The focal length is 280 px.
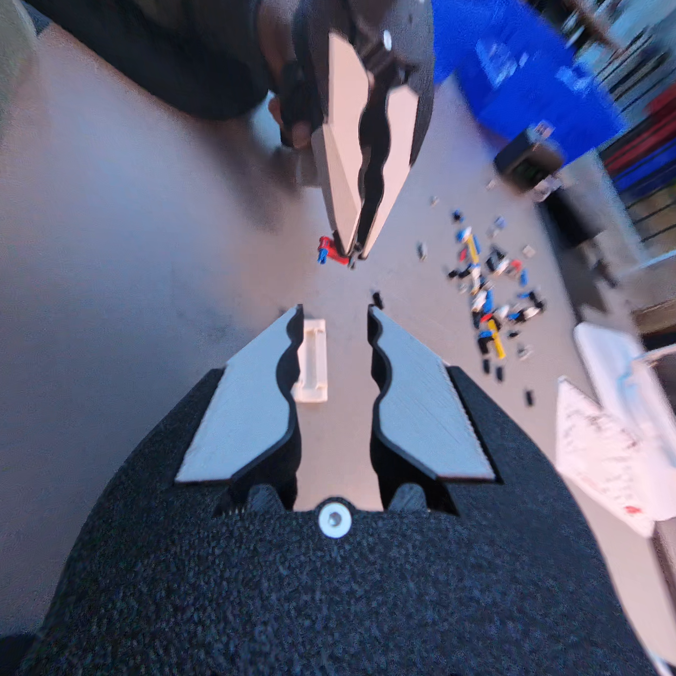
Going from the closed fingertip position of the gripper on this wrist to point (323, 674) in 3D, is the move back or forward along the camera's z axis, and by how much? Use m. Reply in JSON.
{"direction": "back", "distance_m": 0.116}

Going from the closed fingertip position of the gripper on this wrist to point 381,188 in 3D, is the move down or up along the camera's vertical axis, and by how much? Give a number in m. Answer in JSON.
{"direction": "up", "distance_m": 0.074}

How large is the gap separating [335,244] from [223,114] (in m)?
0.169

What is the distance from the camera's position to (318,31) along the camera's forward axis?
13.4 cm

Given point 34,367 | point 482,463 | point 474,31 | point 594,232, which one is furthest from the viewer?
point 594,232

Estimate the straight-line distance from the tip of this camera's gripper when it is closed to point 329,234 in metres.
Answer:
0.118

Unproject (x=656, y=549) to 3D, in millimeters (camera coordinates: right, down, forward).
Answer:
(316, 210, 282)

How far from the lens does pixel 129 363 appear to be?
0.149 meters

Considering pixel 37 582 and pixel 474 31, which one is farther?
pixel 474 31

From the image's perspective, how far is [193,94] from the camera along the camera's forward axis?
0.711 ft

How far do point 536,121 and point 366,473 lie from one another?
0.650 meters

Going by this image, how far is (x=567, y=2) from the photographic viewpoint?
2152 mm

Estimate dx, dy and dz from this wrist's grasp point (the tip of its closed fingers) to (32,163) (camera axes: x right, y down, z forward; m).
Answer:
(-0.174, -0.085, 0.009)

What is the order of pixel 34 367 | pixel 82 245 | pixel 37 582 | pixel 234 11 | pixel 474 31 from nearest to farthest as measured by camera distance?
pixel 37 582 < pixel 34 367 < pixel 82 245 < pixel 234 11 < pixel 474 31

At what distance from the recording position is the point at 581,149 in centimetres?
55.4

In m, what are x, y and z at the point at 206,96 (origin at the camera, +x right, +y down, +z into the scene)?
(-0.103, -0.188, 0.222)

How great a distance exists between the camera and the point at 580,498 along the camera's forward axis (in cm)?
26.0

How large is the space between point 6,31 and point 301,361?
0.259 metres

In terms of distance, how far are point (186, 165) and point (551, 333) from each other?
41.4 cm

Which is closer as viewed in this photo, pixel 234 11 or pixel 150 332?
pixel 150 332

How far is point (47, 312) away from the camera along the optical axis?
14.1 centimetres

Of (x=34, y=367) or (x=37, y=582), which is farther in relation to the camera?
(x=34, y=367)

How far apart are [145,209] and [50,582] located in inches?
7.55

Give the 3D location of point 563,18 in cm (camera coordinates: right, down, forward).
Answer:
(187.4, -264.8, 235.3)

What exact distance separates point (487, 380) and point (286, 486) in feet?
0.668

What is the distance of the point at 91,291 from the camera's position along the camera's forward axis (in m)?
0.153

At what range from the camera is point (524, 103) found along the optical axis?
46.3cm
